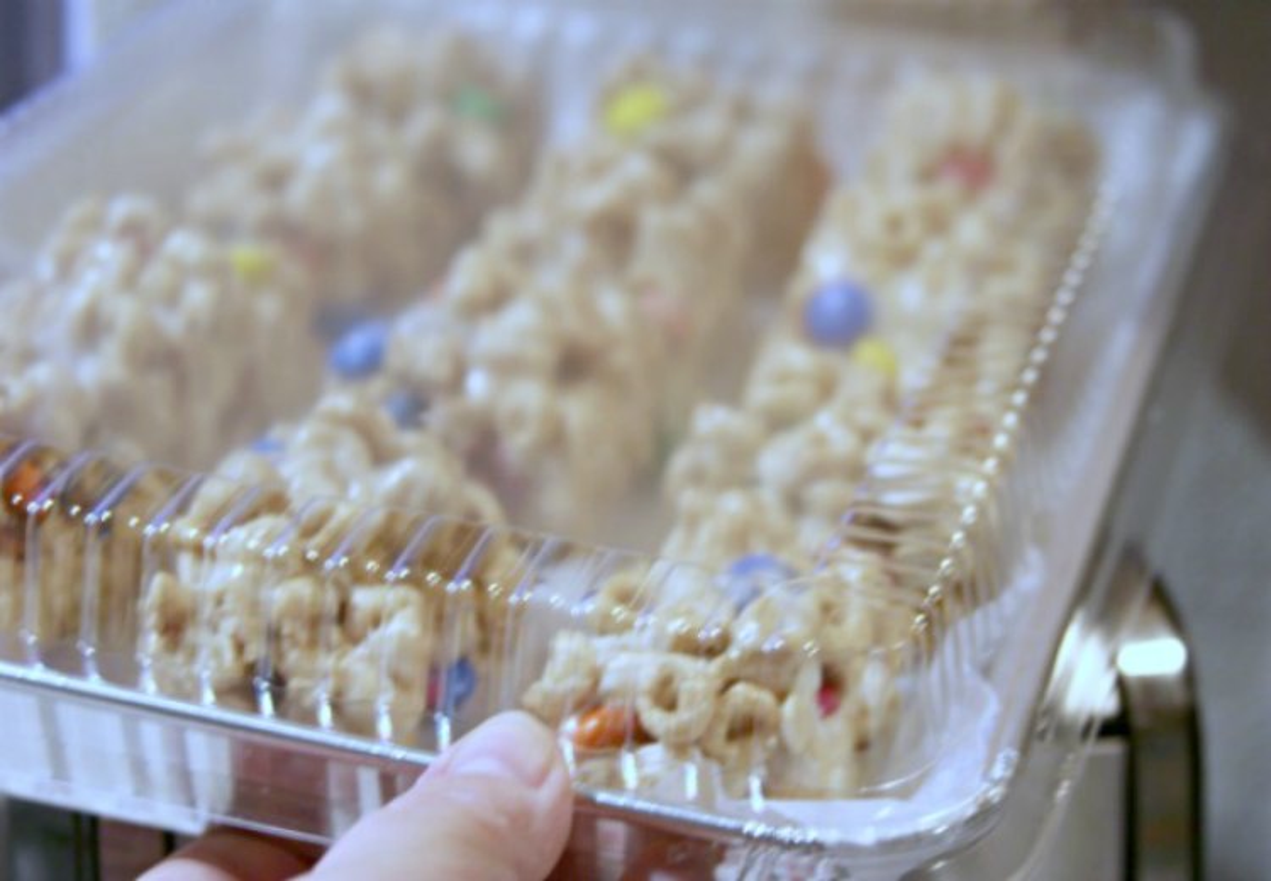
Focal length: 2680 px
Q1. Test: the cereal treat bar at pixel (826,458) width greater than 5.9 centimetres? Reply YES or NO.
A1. NO

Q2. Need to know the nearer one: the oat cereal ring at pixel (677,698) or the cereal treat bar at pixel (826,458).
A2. the oat cereal ring

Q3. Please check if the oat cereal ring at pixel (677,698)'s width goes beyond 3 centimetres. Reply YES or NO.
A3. NO

